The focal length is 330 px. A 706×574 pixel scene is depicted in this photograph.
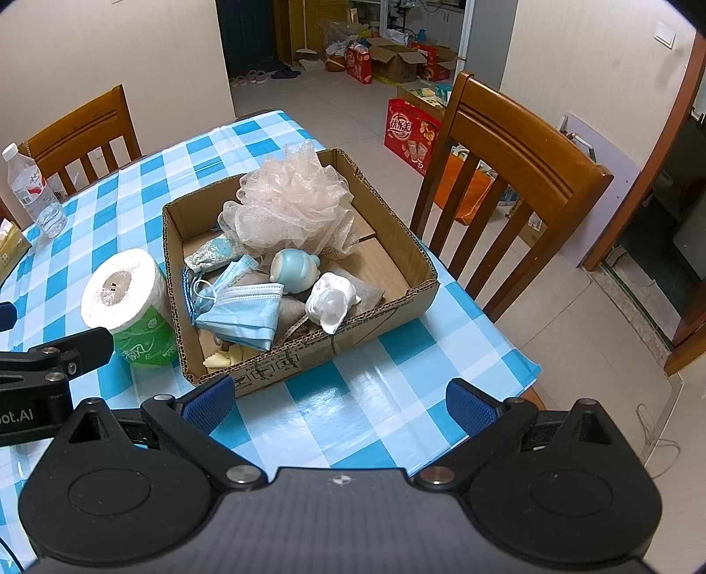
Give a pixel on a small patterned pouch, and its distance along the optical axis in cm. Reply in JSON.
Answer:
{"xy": [215, 254], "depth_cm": 36.3}

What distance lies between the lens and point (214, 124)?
6.056 feet

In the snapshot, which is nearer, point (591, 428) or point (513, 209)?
point (591, 428)

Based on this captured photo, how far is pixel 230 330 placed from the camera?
274 mm

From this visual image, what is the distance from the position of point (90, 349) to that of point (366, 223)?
0.353 m

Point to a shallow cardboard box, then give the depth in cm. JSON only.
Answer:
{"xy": [397, 247], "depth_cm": 36.8}

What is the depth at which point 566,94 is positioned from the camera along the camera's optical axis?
994mm

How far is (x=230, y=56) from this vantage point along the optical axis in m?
2.689

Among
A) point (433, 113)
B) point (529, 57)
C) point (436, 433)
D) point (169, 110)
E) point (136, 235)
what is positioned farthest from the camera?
point (169, 110)

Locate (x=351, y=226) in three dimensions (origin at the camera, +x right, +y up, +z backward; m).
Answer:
(0.009, 0.082, -0.348)

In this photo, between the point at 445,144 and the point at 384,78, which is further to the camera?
the point at 384,78

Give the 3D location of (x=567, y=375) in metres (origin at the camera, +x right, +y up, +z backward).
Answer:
(0.892, -0.284, -1.065)

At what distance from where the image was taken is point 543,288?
128.5cm

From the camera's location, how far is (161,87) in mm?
1445

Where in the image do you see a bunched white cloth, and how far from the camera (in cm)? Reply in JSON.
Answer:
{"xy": [330, 301], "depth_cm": 27.7}

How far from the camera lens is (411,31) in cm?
296.4

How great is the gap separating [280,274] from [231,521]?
11.11 inches

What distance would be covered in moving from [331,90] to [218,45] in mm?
1214

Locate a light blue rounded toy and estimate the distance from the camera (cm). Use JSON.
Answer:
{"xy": [294, 270], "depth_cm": 31.7}

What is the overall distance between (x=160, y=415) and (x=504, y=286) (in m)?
0.644

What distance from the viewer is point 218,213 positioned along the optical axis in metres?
0.408

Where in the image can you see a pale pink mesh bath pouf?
(291, 203)
